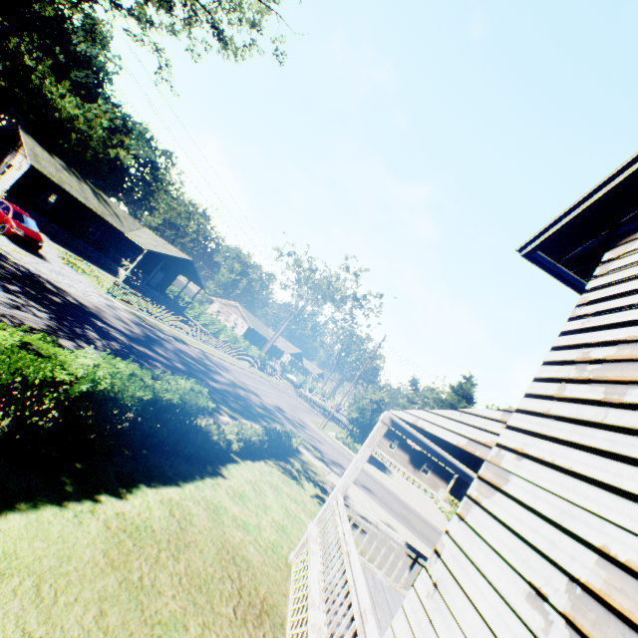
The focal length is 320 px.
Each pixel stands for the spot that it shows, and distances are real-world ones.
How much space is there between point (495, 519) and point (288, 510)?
8.94 meters

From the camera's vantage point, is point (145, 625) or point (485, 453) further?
point (145, 625)

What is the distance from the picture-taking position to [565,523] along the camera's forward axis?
8.25 ft

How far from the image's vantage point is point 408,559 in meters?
13.9

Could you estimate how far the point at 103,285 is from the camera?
24.9 m

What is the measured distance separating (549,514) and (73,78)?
90.0 m

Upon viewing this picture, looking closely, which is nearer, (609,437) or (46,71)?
(609,437)

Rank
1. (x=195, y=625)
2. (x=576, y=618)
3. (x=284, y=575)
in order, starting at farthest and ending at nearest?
(x=284, y=575)
(x=195, y=625)
(x=576, y=618)

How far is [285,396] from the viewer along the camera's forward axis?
3847 cm

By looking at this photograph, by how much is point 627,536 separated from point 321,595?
520 cm

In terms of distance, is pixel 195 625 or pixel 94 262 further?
pixel 94 262

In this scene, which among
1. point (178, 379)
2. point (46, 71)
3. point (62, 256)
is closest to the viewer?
point (178, 379)

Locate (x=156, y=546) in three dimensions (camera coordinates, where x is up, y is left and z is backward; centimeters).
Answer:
(-403, 288, -564)

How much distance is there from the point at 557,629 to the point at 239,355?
39.6 metres

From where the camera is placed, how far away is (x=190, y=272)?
4112 cm

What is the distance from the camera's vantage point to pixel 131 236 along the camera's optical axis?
35.8 metres

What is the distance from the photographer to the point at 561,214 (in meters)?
4.82

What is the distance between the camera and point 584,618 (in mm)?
2035

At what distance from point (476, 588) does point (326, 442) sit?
26330 mm

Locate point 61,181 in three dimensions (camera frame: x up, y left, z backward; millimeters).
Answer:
(12776, 24020, -29734)

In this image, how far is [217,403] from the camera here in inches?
632

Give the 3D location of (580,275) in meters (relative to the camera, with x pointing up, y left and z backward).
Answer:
(0.72, -4.34, -5.29)

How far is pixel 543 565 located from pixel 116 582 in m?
5.46
